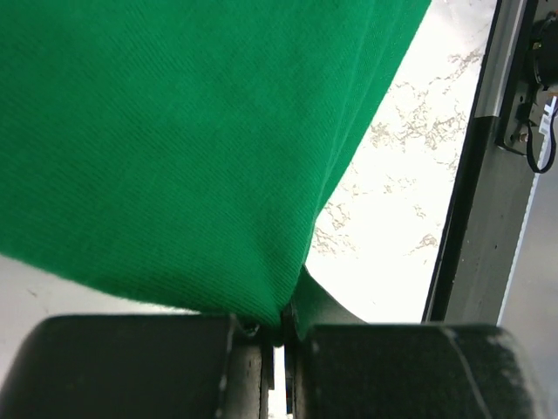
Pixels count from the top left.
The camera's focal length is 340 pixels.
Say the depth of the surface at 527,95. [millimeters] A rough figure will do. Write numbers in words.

three hundred fifty-four millimetres

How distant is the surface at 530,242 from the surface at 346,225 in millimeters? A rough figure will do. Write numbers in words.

three hundred twenty-one millimetres

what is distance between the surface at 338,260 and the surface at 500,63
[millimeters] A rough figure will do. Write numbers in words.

two hundred sixty-seven millimetres

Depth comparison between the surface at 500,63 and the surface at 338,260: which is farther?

the surface at 500,63

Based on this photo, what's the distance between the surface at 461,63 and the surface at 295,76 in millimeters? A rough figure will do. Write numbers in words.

two hundred sixty-nine millimetres

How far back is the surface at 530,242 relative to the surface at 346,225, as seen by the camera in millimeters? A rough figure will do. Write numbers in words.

one hundred seventy-two millimetres

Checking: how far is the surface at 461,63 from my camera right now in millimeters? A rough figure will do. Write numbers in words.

three hundred five millimetres

